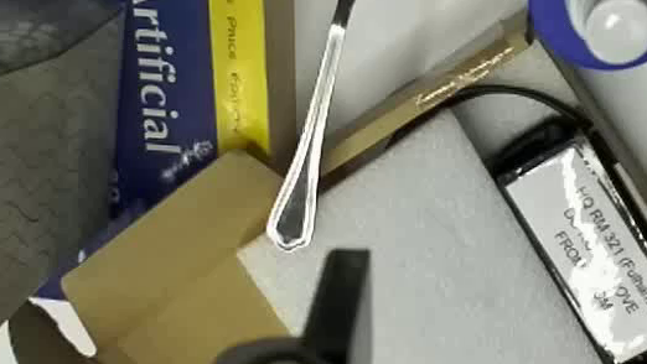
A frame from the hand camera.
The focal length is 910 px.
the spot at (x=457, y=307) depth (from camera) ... 40.5 cm
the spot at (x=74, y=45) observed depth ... 35.6 cm
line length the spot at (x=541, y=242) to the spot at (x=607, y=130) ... 5.8 cm
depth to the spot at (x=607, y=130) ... 39.2 cm
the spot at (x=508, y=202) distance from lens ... 40.1 cm
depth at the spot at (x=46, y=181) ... 36.3 cm
